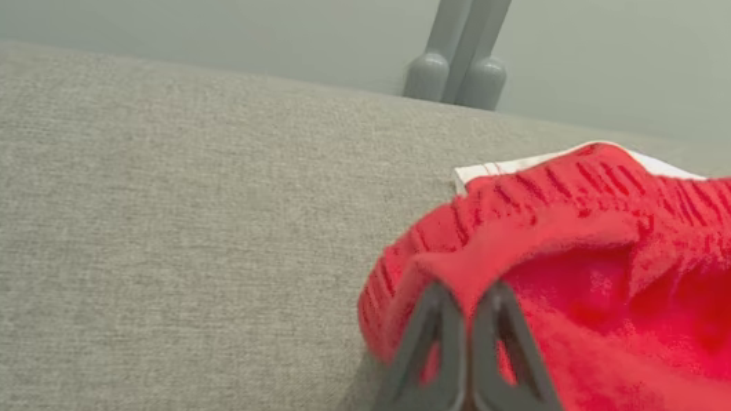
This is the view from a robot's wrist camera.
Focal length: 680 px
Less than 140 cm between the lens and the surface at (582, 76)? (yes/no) yes
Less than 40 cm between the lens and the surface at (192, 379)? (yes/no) yes
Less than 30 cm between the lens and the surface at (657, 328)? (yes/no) yes
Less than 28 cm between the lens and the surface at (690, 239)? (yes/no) yes
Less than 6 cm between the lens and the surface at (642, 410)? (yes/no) no
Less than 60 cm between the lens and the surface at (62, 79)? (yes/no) yes
